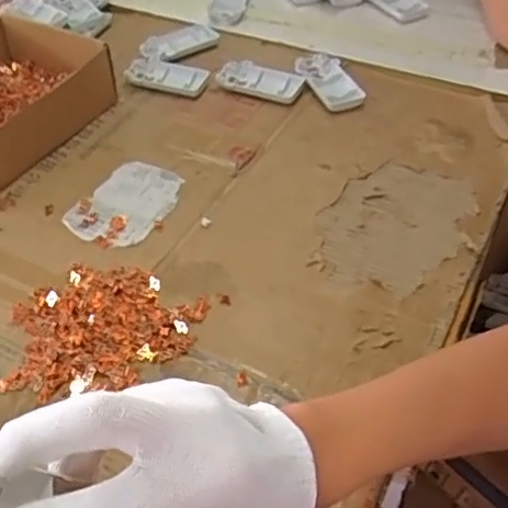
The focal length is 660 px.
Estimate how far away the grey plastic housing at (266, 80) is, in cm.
75.3
